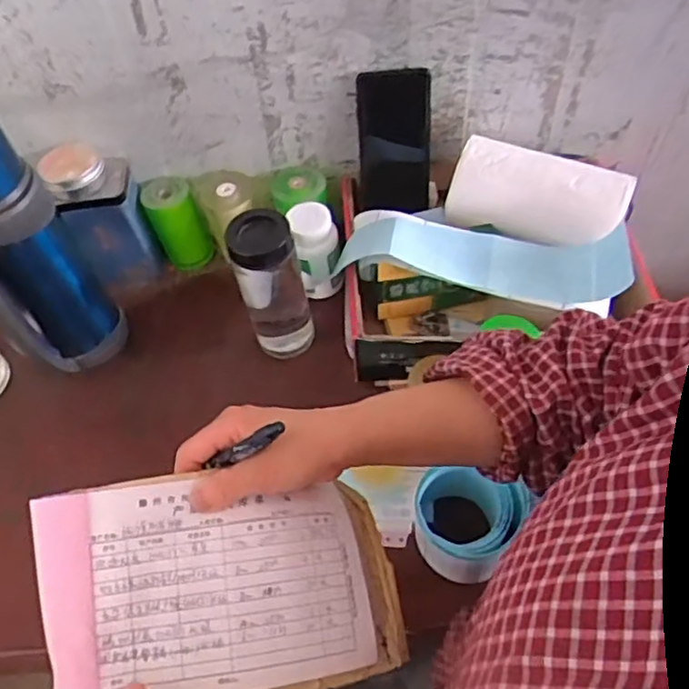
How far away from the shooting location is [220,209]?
2.392 feet

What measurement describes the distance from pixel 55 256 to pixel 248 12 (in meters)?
0.30

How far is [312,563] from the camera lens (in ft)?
1.36

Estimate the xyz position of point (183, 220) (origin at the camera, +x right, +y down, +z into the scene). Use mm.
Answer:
(-191, -147, 763)

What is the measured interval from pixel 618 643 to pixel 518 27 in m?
0.59

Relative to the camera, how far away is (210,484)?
0.40 meters

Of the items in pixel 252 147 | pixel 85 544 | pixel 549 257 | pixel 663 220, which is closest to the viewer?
pixel 85 544

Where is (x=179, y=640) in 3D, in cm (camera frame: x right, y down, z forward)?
(-10.0, 17.9, 39.0)

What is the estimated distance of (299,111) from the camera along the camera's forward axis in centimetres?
70.1

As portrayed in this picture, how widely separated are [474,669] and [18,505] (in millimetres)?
553

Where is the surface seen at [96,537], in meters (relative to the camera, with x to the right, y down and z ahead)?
(-0.150, 0.117, 0.390)

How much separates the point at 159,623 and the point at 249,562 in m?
0.06

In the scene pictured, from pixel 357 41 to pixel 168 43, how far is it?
186 mm

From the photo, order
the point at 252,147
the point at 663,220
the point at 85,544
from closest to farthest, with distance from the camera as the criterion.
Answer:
the point at 85,544 < the point at 252,147 < the point at 663,220

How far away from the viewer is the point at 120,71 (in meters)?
0.65

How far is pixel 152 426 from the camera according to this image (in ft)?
2.41

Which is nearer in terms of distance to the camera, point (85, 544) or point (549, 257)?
point (85, 544)

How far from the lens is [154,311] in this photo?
0.77 metres

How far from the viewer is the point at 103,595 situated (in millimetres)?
387

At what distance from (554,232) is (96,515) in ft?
1.72

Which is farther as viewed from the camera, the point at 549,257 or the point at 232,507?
the point at 549,257

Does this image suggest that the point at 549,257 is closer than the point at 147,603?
No

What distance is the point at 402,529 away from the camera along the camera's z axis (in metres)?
0.60
